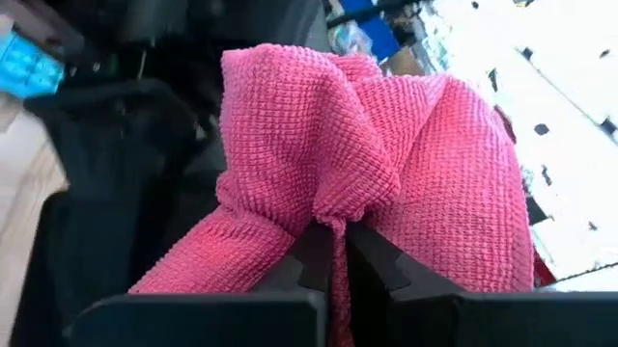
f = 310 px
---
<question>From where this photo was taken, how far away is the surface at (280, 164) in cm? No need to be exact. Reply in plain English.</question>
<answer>I'd estimate 10 centimeters.</answer>
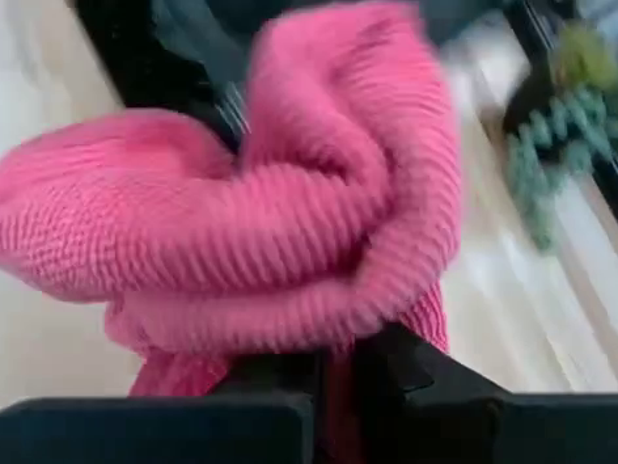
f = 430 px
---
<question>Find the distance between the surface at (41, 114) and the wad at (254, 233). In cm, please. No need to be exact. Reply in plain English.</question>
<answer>It's about 16 centimeters.</answer>
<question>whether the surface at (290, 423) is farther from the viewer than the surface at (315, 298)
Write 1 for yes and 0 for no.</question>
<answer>0</answer>
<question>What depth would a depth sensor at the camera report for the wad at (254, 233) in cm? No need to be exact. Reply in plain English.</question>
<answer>The depth is 8 centimeters.</answer>
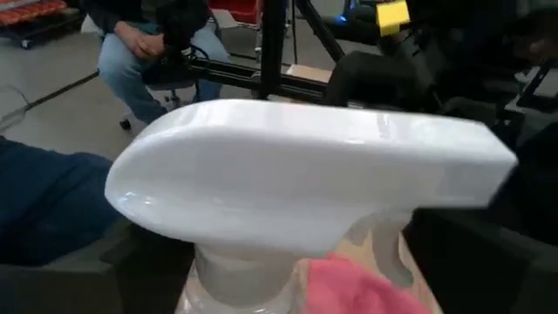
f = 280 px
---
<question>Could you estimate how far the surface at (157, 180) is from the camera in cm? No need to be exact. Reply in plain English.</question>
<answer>Looks like 7 centimeters.</answer>
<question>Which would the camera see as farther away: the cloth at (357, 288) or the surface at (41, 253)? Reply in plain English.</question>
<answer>The surface at (41, 253) lies farther out.</answer>
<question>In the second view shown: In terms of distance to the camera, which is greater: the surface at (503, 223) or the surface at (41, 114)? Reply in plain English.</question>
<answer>Probably the surface at (503, 223).</answer>
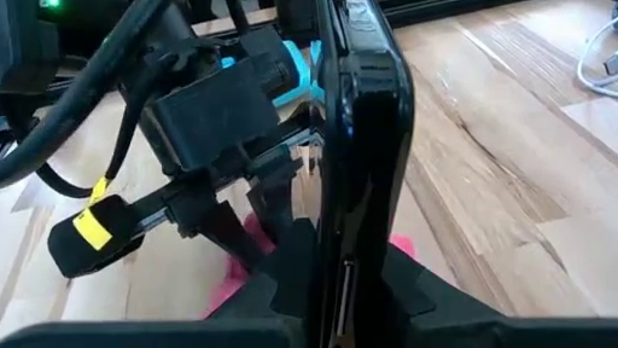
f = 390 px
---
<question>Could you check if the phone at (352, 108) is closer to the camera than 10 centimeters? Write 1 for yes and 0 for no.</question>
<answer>1</answer>
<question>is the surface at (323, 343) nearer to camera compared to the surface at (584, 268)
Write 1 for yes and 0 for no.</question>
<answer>1</answer>
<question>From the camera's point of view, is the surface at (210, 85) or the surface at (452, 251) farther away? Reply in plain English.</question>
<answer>Looks like the surface at (452, 251).</answer>
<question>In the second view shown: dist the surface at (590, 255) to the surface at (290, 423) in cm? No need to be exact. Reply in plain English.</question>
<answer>Around 44 centimeters, point to point.</answer>
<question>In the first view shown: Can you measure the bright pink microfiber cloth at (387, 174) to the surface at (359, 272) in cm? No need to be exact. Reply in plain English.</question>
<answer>Roughly 3 centimeters in a straight line.</answer>
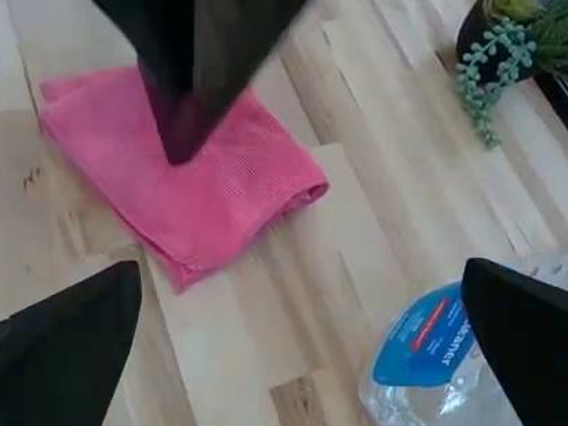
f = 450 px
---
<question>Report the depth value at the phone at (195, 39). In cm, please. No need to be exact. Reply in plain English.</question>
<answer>19 centimeters from the camera.</answer>
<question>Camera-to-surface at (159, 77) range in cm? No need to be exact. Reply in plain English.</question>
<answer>It's roughly 21 centimeters from the lens.</answer>
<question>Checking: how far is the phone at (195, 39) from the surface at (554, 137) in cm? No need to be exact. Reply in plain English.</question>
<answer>Approximately 47 centimeters.</answer>
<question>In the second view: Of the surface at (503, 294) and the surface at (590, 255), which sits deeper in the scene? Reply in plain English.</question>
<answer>The surface at (590, 255).</answer>
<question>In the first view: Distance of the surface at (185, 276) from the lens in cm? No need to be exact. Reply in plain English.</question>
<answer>Approximately 9 centimeters.</answer>
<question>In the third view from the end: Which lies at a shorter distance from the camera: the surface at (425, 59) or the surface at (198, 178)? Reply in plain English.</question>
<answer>It looks like the surface at (198, 178) is nearer.</answer>
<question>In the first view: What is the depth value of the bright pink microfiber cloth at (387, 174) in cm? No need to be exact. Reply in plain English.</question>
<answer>The bright pink microfiber cloth at (387, 174) sits about 9 centimeters away.</answer>
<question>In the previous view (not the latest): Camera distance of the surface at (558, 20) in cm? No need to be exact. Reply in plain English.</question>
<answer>45 centimeters or so.</answer>
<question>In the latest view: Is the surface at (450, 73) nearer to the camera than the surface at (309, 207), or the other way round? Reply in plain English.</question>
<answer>The surface at (309, 207) is nearer the lens.</answer>
